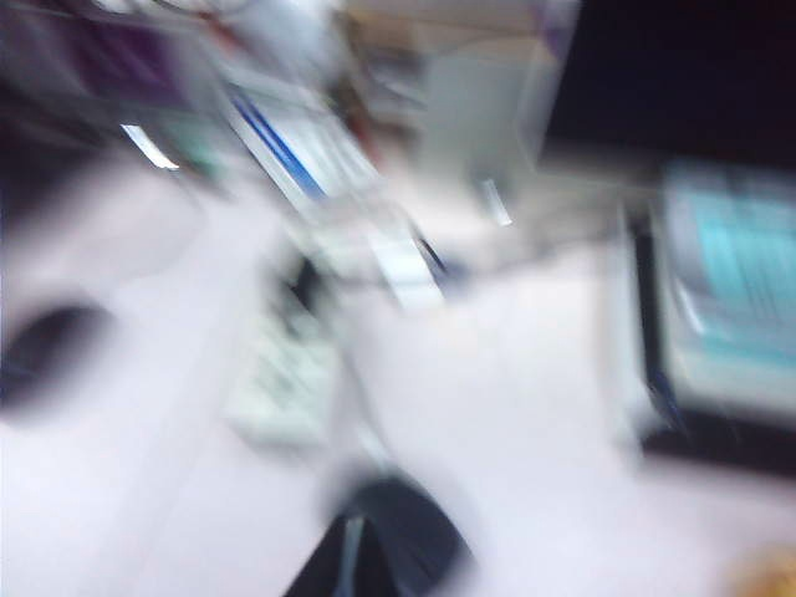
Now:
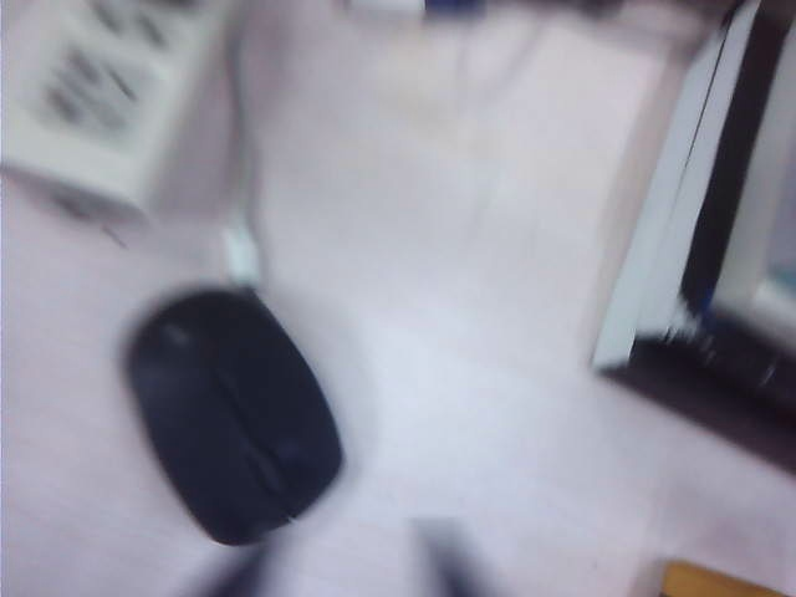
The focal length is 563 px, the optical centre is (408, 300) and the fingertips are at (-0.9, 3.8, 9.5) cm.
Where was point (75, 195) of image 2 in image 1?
[282, 443]
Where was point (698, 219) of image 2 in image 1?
[643, 343]
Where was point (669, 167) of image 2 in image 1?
[621, 330]
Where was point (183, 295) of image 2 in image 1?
[356, 490]
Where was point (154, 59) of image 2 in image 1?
[317, 369]
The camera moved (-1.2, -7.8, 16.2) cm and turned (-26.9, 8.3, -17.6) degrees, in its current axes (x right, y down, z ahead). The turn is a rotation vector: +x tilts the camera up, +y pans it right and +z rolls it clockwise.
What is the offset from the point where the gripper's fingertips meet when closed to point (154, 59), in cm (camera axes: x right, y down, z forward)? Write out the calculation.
In image 1: (317, 369)
Lens distortion: small
Corrected for the turn = (317, 369) rotated by (26.9, -8.3, 17.6) degrees = (246, 48)
Shift in x = 246 − 154 = 92 px
Pixels from centre = 246 − 408 = -162 px
Depth = (focal length × move right − pixels from centre × move ahead) ÷ shift = (563 × (-1.2) − (-162) × 16.2) ÷ 92 = (-675.6 − (-2624.4)) ÷ 92 = 1948.8 ÷ 92 = 21.2 cm
Right of the camera = (x − centre x) × depth ÷ focal length = (154 − 408) × 21.2 ÷ 563 = -9.6 cm
Down from the camera = (y − centre y) × depth ÷ focal length = (59 − 300) × 21.2 ÷ 563 = -9.1 cm
Offset = (right, down, depth) − fingertips = (-9.6, -9.1, 21.2) − (-0.9, 3.8, 9.5) = (-8.7, -12.9, 11.7) cm
Would closing now pinch that exact spot? no
